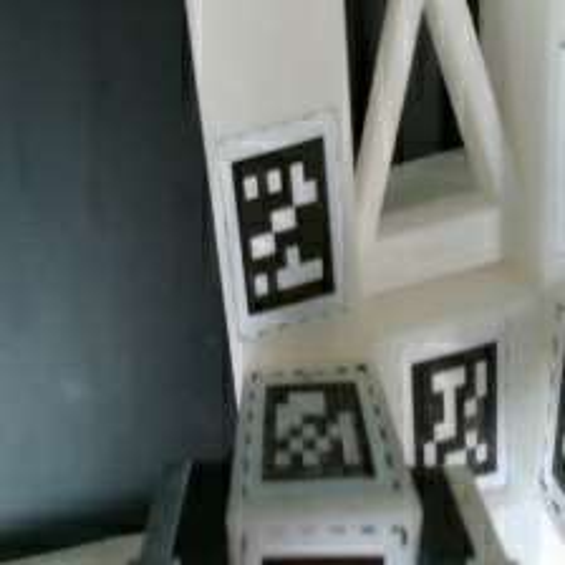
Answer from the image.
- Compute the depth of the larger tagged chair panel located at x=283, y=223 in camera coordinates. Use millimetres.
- Its depth is about 87 mm.
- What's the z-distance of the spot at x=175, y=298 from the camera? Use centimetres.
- It's 19.3 cm away.
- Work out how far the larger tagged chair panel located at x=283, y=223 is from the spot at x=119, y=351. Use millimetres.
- Around 140 mm.
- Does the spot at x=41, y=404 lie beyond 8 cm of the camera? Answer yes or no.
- yes
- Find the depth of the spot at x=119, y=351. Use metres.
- About 0.197 m.
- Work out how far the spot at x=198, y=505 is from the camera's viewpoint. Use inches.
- The camera is 2.7 in from the spot at x=198, y=505.
